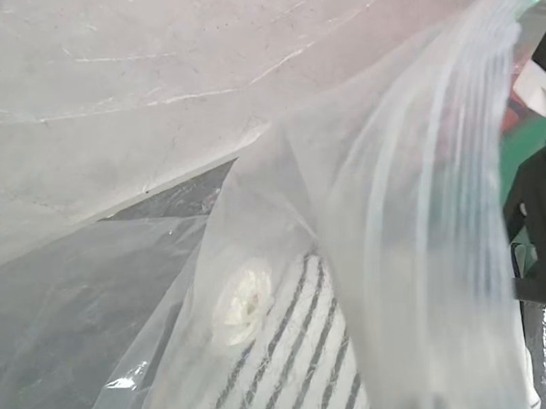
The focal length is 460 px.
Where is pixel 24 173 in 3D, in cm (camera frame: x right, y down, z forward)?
(-23.1, -3.2, 55.9)

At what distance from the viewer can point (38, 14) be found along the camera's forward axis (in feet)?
1.626

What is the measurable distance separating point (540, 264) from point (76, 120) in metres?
0.493

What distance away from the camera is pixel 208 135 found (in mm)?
611

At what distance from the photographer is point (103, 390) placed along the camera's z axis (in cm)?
41.1

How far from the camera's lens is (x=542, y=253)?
0.172 metres

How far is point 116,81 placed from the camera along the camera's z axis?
1.794 feet

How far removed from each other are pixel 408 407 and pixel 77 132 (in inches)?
20.78

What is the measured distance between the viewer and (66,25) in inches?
19.96

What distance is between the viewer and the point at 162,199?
1.888 feet

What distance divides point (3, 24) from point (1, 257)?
0.724 ft

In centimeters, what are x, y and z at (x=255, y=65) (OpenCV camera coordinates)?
(-1.6, -16.0, 59.1)

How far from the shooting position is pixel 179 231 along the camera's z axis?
52.4 centimetres

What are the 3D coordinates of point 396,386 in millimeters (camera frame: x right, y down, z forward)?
(26, 36, 95)

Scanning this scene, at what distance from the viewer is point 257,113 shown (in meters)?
0.622
